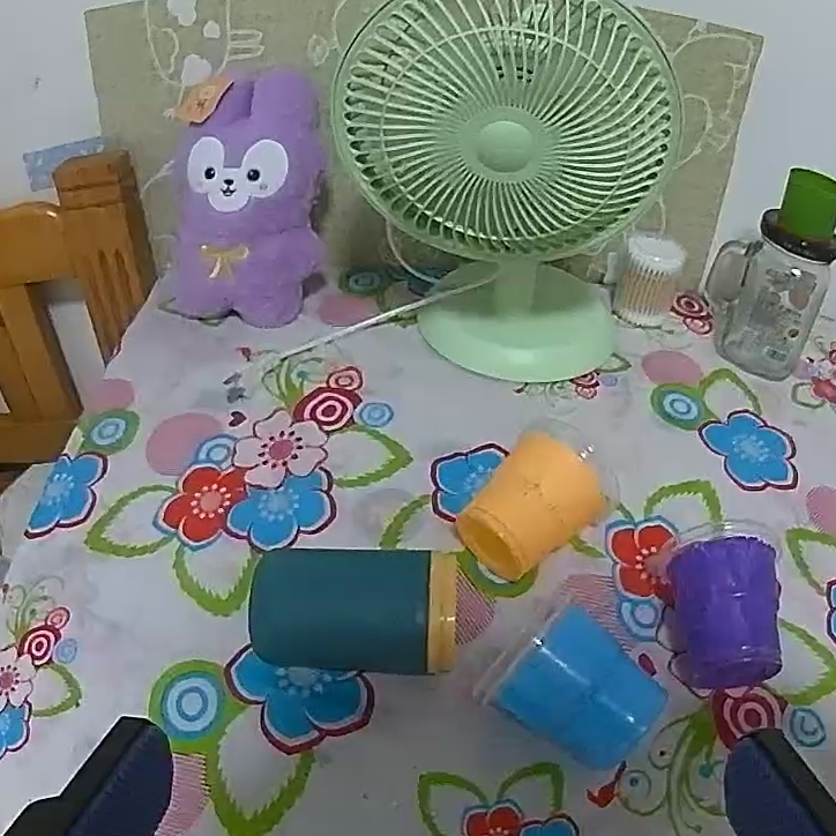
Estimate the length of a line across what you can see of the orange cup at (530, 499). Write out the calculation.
Physical span ~ 6.1 cm
Edge pixels: (495, 471), (574, 534)
Apparent span = sqrt((574 - 495)**2 + (534 - 471)**2) = 101 px
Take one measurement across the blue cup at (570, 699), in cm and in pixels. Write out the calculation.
Physical span ~ 6.1 cm
Edge pixels: (538, 734), (621, 645)
Apparent span = sqrt((621 - 538)**2 + (734 - 645)**2) = 122 px
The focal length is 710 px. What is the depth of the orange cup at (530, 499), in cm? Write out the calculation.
Distance from the camera = focal length * physical span / apparent span = 710 * 6.1 / 101 = 42.9 cm
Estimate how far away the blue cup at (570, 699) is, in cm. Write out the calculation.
Distance from the camera = focal length * physical span / apparent span = 710 * 6.1 / 122 = 35.5 cm
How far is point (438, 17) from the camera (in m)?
0.332
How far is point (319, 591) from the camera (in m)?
0.366
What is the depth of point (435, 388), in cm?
55.6
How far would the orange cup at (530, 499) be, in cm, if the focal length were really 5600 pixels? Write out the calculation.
Distance from the camera = focal length * physical span / apparent span = 5600 * 6.1 / 101 = 338.2 cm
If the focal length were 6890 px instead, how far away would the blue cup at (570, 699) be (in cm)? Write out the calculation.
Distance from the camera = focal length * physical span / apparent span = 6890 * 6.1 / 122 = 344.5 cm
